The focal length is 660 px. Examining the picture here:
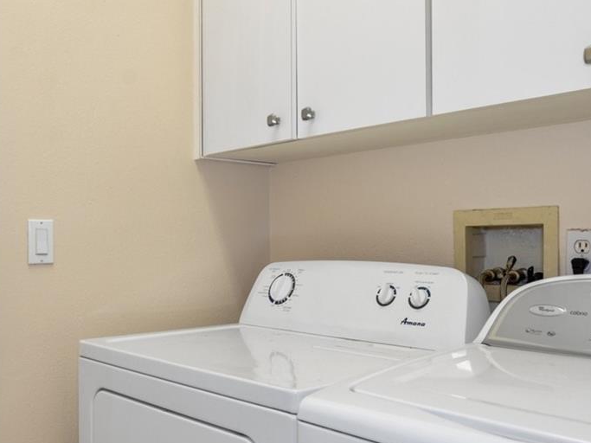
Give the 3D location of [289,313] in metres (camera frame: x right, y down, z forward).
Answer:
(-0.02, 0.25, 1.78)

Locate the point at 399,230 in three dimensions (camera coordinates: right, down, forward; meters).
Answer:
(0.28, 0.03, 1.89)

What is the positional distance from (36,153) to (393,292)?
96cm

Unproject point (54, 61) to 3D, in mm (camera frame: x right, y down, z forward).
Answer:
(-637, -420, 1703)

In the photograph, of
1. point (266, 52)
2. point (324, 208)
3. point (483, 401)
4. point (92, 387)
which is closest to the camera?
point (483, 401)

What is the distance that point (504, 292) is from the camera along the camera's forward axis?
168cm

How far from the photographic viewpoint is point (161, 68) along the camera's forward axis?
1.93 m

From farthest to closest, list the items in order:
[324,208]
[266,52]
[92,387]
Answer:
[324,208] > [266,52] > [92,387]

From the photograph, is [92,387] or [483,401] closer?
[483,401]

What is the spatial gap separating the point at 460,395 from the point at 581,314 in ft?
1.45

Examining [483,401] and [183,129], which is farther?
[183,129]

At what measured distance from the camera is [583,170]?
5.16ft

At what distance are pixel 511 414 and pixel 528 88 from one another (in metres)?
0.66

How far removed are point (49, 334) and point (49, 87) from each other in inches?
25.5

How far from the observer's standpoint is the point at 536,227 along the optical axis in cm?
164

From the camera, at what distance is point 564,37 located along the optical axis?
49.2 inches

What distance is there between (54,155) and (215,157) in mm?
518

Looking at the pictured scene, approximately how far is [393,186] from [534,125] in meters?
0.42

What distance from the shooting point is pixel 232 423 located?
1137 millimetres

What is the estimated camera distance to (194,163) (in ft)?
6.62

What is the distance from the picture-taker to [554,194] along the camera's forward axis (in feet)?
5.30

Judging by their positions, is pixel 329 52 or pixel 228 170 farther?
pixel 228 170

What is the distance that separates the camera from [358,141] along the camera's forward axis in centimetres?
176
